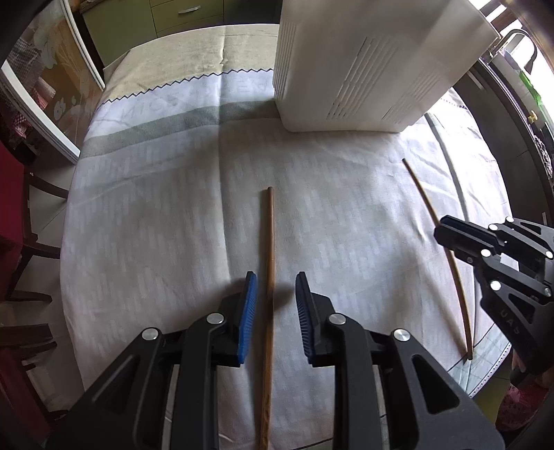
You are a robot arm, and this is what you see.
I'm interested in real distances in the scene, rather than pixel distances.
direct distance the point at (439, 117)–the point at (419, 98) - 15 centimeters
camera-to-point at (221, 299) distance - 12 centimeters
estimated 3D distance, the point at (210, 340) to the point at (221, 299) - 6 centimeters
